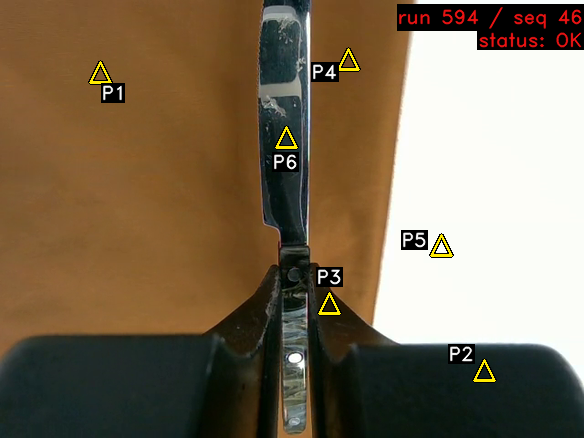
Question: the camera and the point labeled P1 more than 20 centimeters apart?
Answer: No.

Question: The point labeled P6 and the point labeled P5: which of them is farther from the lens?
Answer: The point labeled P5.

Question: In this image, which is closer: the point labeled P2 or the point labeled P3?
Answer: The point labeled P2.

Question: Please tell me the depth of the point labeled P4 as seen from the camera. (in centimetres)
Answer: 14.5 centimeters.

